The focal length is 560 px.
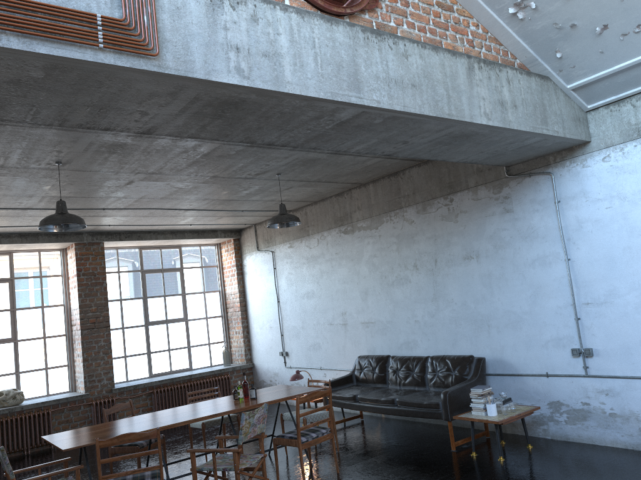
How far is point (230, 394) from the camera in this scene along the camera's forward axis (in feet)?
39.4

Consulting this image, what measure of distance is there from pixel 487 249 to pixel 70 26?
19.3ft

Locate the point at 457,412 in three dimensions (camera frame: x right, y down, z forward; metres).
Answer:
(1.69, 2.13, 6.86)

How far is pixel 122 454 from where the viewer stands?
28.6 feet

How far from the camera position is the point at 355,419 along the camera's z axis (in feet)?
30.2

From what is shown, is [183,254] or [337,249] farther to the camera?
[183,254]

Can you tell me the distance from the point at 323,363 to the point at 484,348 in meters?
3.74

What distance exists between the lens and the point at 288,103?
4010mm

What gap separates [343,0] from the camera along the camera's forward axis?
4.83 m

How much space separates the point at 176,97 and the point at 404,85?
6.16ft

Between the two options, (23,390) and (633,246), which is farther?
(23,390)

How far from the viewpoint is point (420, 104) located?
4620 mm

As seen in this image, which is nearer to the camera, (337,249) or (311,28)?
(311,28)

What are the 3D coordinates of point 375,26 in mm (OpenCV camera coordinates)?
(455, -1774, 4606)

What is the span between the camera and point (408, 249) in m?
8.62

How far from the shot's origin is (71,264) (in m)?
11.0

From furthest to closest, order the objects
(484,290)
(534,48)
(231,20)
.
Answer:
(484,290) → (534,48) → (231,20)

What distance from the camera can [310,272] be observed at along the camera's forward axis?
10.7m

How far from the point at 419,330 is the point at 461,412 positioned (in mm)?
1769

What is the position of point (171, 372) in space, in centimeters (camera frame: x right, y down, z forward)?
(-328, 293, 1223)

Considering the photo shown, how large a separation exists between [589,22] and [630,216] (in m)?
2.11

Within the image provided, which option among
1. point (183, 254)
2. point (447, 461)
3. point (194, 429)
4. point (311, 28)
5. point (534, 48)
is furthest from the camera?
point (183, 254)

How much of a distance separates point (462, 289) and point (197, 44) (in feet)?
18.1
